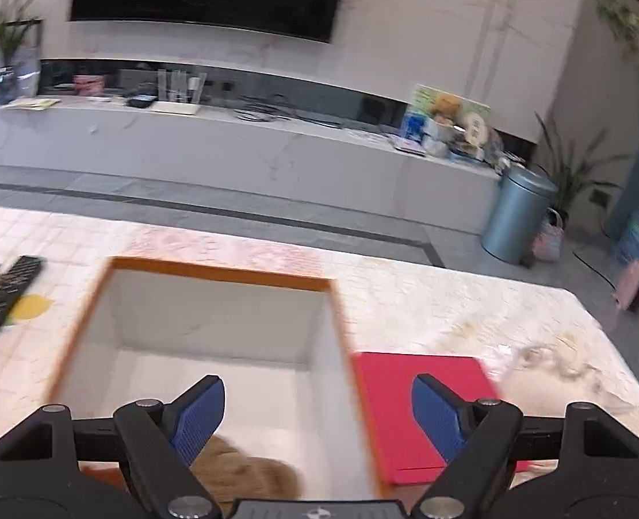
- Using depth, how far is the spot at pixel (266, 115) from the spot at pixel (585, 210)? (Unit: m)
- 1.94m
- What's the depth of the spot at pixel (235, 293) in this frame? (Unit: m)
- 0.40m
- Compute the depth of the spot at pixel (26, 11) in camera coordinates. (Unit: m)
- 1.48m
- Quick one: depth of the spot at pixel (540, 137)? (Unit: m)
- 2.02m
- Taking depth into account, what's the distance between the spot at pixel (398, 276) and the spot at pixel (235, 293)? (Unit: m)
- 0.34m
- Could you estimate how far the spot at pixel (145, 93) is from the camera? (Unit: m)
- 1.79m
- Say the depth of the spot at pixel (398, 276). (Unit: m)
- 0.67m
- I'd like the distance from the camera to the spot at pixel (585, 210). (Unit: m)
- 2.27m
